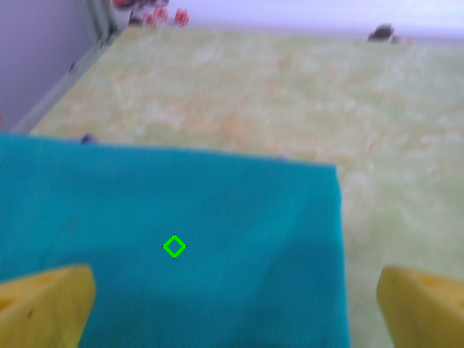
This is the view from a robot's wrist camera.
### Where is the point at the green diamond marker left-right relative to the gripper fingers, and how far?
Left by 2.7 centimetres

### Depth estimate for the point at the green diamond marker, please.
Around 12.4 centimetres

